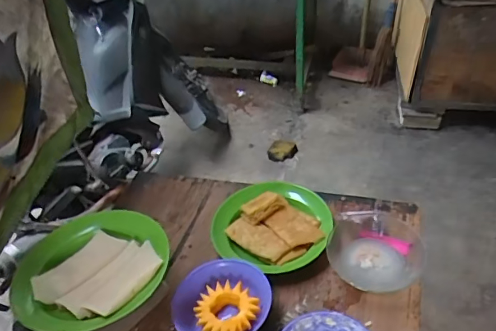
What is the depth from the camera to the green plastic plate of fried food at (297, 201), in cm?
80.2
